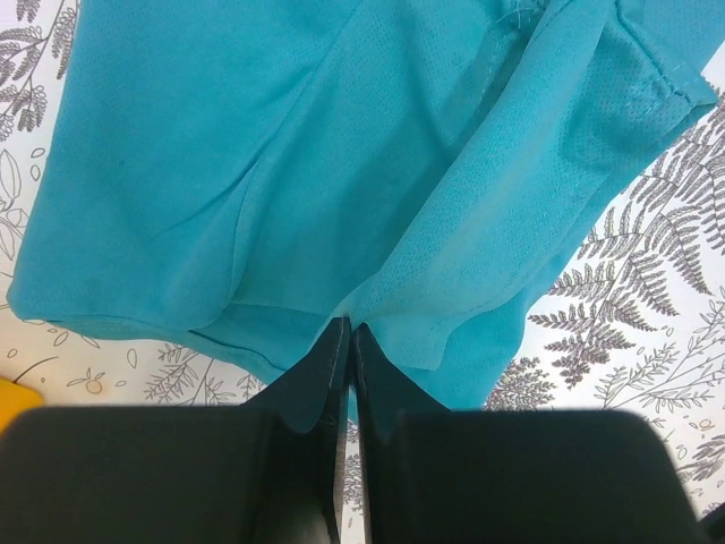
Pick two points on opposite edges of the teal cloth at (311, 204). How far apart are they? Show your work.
Real size ≈ 22.8 cm
Opposite edges: (35, 204), (606, 204)
Size in the image = 606 − 35 = 571 px
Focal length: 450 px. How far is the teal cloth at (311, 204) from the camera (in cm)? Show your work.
Depth = focal length × real size ÷ size in the image = 450 × 22.8 ÷ 571 = 18.0 cm
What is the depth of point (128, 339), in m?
0.21
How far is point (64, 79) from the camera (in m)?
0.17
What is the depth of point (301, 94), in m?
0.17
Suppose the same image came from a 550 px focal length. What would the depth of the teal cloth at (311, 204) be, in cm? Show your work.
Depth = focal length × real size ÷ size in the image = 550 × 22.8 ÷ 571 = 22.0 cm
